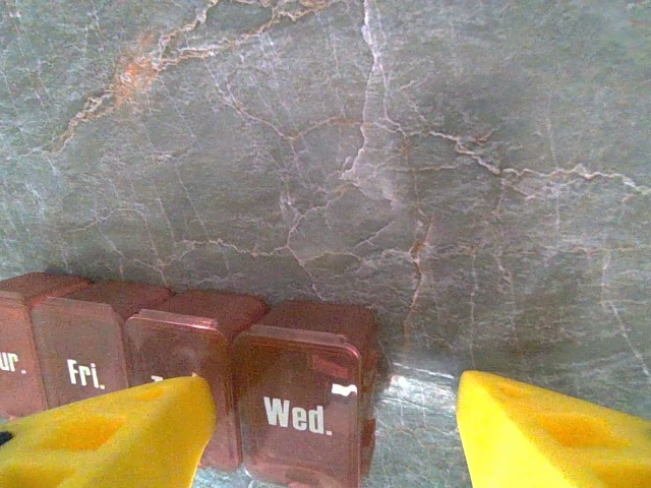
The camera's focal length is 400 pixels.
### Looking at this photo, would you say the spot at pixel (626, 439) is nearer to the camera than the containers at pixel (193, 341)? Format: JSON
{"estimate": true}

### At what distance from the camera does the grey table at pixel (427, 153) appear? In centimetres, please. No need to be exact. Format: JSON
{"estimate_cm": 9}

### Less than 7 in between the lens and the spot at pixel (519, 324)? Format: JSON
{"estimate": true}

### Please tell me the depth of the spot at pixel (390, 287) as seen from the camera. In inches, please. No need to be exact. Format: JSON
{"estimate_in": 4}

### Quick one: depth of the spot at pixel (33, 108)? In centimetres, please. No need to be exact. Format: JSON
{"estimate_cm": 11}

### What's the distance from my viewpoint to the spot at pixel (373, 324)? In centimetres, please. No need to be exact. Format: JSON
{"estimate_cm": 10}

